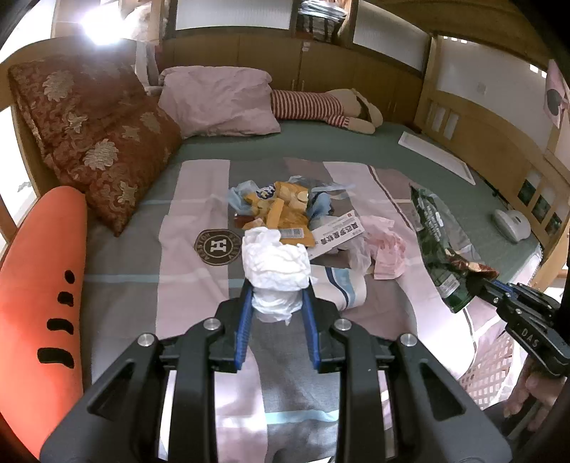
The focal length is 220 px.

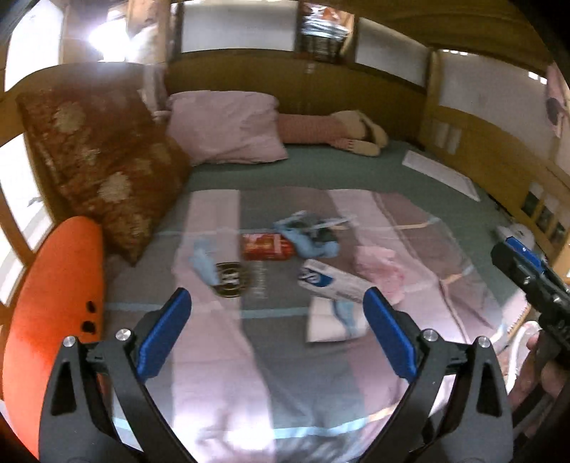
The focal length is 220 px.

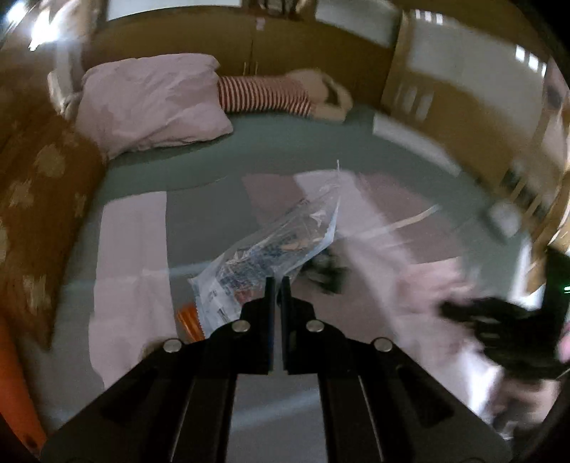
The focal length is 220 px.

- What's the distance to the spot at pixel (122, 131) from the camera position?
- 422 mm
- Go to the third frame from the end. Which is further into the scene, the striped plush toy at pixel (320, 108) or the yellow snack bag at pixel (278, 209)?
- the striped plush toy
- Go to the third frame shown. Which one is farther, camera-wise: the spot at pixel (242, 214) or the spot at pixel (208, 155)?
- the spot at pixel (208, 155)
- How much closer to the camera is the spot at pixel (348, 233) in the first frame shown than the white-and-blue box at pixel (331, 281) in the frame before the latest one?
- 51 mm
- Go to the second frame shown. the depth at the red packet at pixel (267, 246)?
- 425 mm
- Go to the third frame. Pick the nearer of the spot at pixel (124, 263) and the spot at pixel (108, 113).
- the spot at pixel (124, 263)
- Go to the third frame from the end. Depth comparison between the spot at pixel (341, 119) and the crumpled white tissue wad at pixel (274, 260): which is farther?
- the spot at pixel (341, 119)
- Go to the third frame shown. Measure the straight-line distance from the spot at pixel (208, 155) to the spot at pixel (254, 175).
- 142 mm
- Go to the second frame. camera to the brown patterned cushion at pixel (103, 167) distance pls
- 334 mm
